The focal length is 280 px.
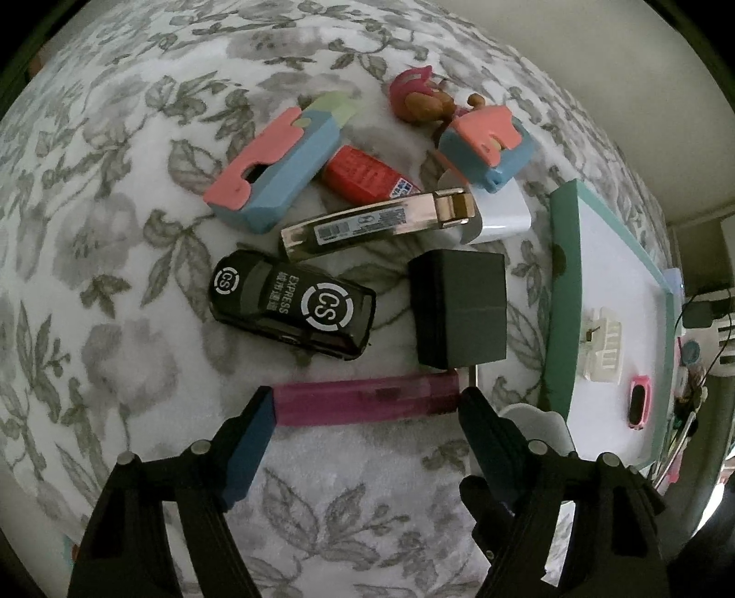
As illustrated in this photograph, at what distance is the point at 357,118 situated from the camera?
5.59 inches

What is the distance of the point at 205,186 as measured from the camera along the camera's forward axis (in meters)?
0.117

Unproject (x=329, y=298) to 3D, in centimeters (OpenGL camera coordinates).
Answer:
(-1.3, 0.6, -10.2)

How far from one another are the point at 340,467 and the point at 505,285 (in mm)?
117

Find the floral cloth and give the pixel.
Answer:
(115,345)

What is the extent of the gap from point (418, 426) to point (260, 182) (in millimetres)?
133

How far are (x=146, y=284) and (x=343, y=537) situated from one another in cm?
16.3

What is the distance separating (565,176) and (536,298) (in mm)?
135

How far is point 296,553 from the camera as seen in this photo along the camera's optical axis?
0.108 meters

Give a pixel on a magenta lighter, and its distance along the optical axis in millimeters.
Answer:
(367,399), 108 millimeters

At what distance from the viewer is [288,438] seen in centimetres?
11.7

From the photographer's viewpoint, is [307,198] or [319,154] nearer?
[319,154]

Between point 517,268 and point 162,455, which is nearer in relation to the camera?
point 162,455

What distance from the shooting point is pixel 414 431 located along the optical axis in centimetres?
13.2

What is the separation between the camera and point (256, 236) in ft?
0.402

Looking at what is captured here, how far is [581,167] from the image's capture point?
0.655 feet

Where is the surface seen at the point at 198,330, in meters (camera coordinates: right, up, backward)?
(-0.076, -0.006, -0.111)

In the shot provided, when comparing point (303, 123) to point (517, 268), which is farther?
point (517, 268)

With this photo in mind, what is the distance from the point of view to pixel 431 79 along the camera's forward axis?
12.2 cm
